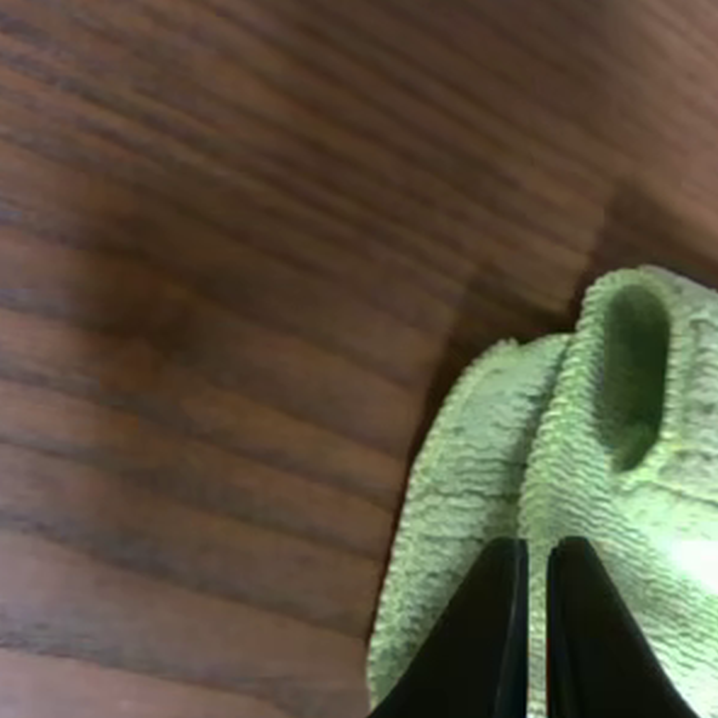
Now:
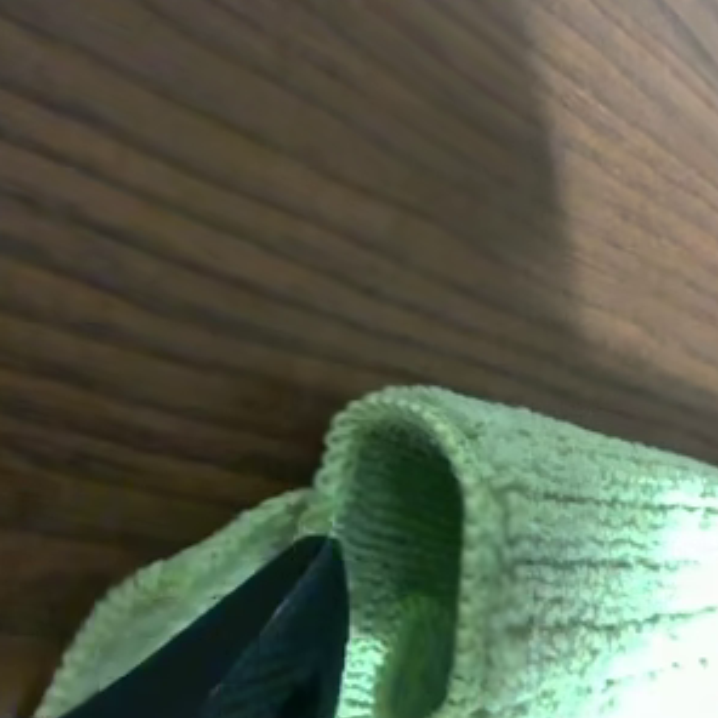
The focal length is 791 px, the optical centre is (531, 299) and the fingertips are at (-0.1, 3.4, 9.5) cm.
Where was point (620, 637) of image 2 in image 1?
out of view
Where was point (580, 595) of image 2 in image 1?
out of view
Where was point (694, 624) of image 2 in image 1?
out of view
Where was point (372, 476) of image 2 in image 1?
[615, 332]
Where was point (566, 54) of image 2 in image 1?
out of view
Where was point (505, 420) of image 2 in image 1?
[703, 290]
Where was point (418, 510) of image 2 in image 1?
[643, 362]
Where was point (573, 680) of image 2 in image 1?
out of view
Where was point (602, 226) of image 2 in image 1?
out of view
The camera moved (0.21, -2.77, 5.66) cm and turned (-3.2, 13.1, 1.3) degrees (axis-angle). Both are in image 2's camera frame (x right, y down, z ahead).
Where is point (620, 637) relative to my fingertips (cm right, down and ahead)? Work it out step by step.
In image 1: out of view, so can't triangulate
Depth ~ 10.7 cm
Right of the camera = (x - centre x) * depth / focal length = (620 - 531) * 10.7 / 791 = 1.2 cm
Down from the camera = (y - centre y) * depth / focal length = (637 - 299) * 10.7 / 791 = 4.6 cm
From the fingertips = (right, down, depth) - fingertips = (1.2, 4.6, 10.7) - (-0.1, 3.4, 9.5) = (1.3, 1.2, 1.2) cm
Between the fingers? maybe
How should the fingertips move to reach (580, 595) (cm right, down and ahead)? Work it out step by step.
In image 1: out of view, so can't triangulate
Depth ~ 10.0 cm
Right of the camera = (x - centre x) * depth / focal length = (580 - 531) * 10.0 / 791 = 0.6 cm
Down from the camera = (y - centre y) * depth / focal length = (595 - 299) * 10.0 / 791 = 3.7 cm
From the fingertips = (right, down, depth) - fingertips = (0.6, 3.7, 10.0) - (-0.1, 3.4, 9.5) = (0.7, 0.3, 0.5) cm
Between the fingers? yes
